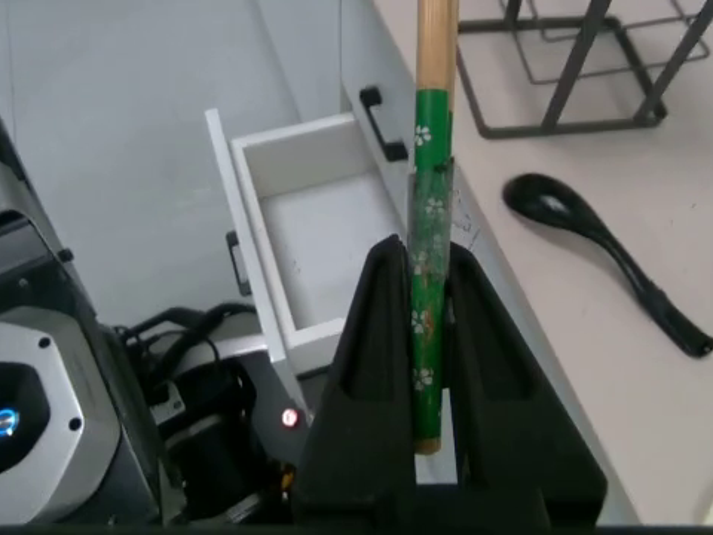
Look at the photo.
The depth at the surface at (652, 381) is 28.1 centimeters.
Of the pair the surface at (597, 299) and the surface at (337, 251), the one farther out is the surface at (337, 251).
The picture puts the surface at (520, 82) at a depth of 37.1 centimeters.
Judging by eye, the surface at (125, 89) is 142.1 centimeters from the camera.
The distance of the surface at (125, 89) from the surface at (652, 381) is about 153.3 centimeters.
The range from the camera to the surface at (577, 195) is 31.0 centimeters.
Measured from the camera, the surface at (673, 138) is 35.7 centimeters away.
